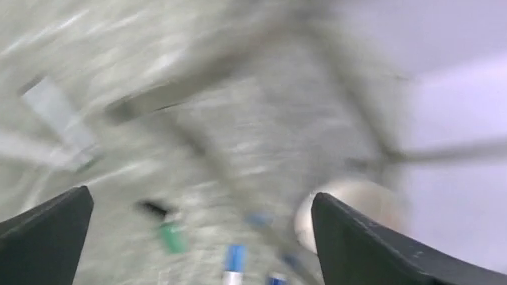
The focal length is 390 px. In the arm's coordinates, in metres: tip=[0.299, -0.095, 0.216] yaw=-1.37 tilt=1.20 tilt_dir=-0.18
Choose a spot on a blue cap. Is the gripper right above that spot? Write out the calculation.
Blue cap: pixel (235, 250)
Spot straight below the gripper: (17, 205)
Gap right in the picture ≈ 0.245 m
Gap up in the picture ≈ -0.045 m
Picture right, in the arm's axes = (cos(yaw), sin(yaw)) = (cos(-1.37), sin(-1.37)) = (0.199, -0.980)
Picture up, in the arm's axes = (-sin(yaw), cos(yaw)) = (0.980, 0.199)
Move = gap right × picture right + gap up × picture up = 0.245 × (0.199, -0.980) + (-0.045) × (0.980, 0.199) = (0.005, -0.249) m
Goal = tip + move = (0.299, -0.095) + (0.005, -0.249) = (0.304, -0.344) m
Length of the move = √(0.005² + (-0.249)²) = 0.249 m
Lined up (within 0.02 m)? 0.249 ≥ 0.02, so no
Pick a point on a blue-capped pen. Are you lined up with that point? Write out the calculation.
Blue-capped pen: pixel (275, 280)
Spot straight below the gripper: (17, 205)
Gap right in the picture ≈ 0.312 m
Gap up in the picture ≈ -0.084 m
Picture right, in the arm's axes = (cos(yaw), sin(yaw)) = (cos(-1.37), sin(-1.37)) = (0.199, -0.980)
Picture up, in the arm's axes = (-sin(yaw), cos(yaw)) = (0.980, 0.199)
Move = gap right × picture right + gap up × picture up = 0.312 × (0.199, -0.980) + (-0.084) × (0.980, 0.199) = (-0.020, -0.322) m
Goal = tip + move = (0.299, -0.095) + (-0.020, -0.322) = (0.279, -0.417) m
Length of the move = √((-0.020)² + (-0.322)²) = 0.323 m
Lined up (within 0.02 m)? 0.323 ≥ 0.02, so no
